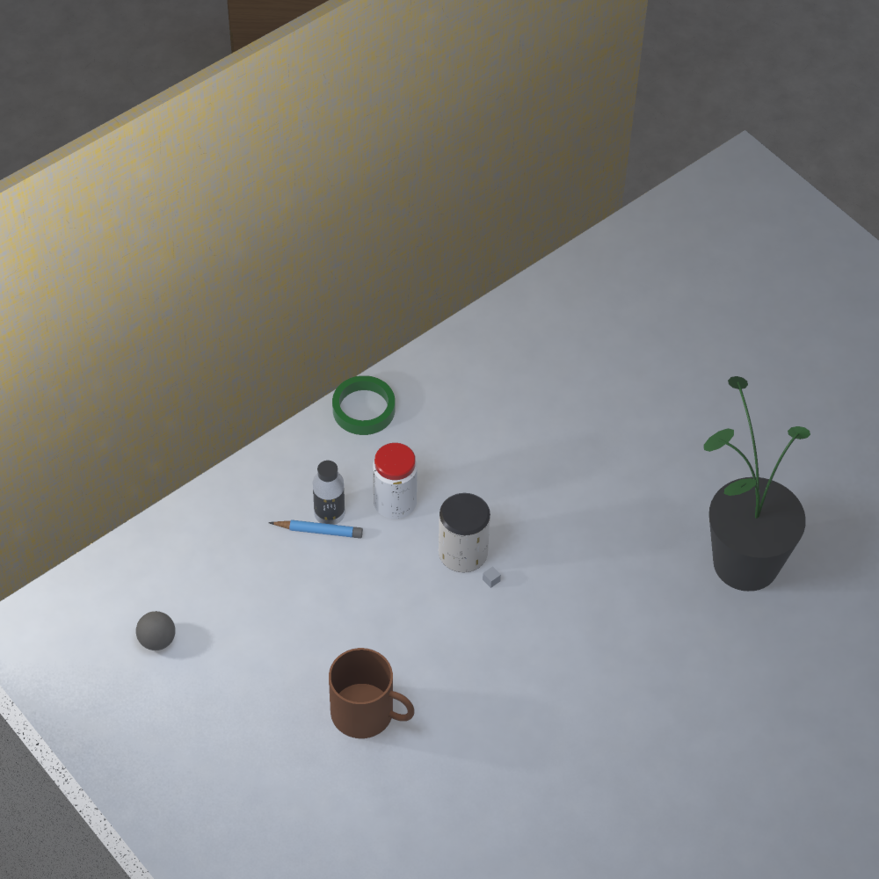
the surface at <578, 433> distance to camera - 341 centimetres.
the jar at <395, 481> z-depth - 323 centimetres.
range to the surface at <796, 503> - 319 centimetres.
